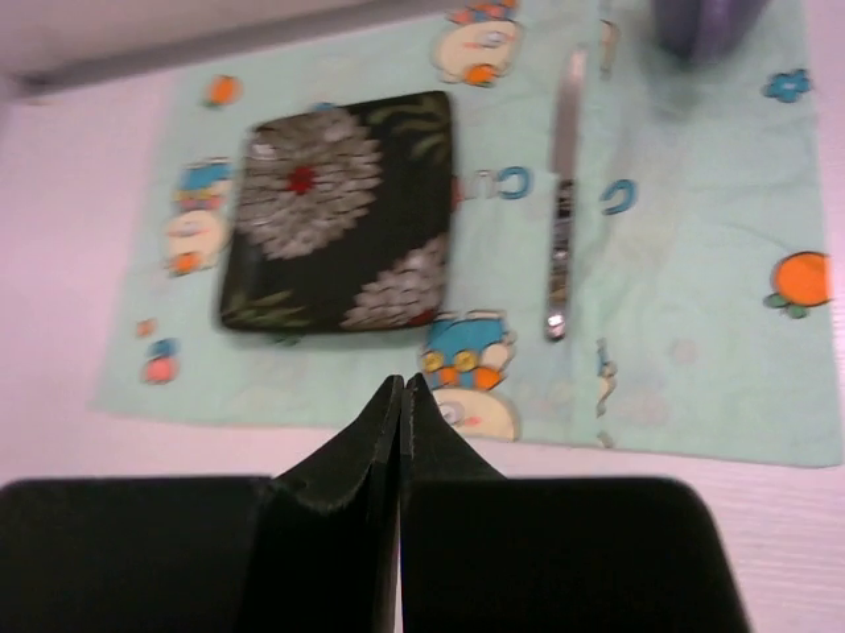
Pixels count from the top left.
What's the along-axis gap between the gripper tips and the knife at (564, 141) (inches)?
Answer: 10.2 in.
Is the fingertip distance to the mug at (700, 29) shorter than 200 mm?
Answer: No.
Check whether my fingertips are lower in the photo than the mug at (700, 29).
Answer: Yes.
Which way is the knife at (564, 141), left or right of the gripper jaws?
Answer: Right.
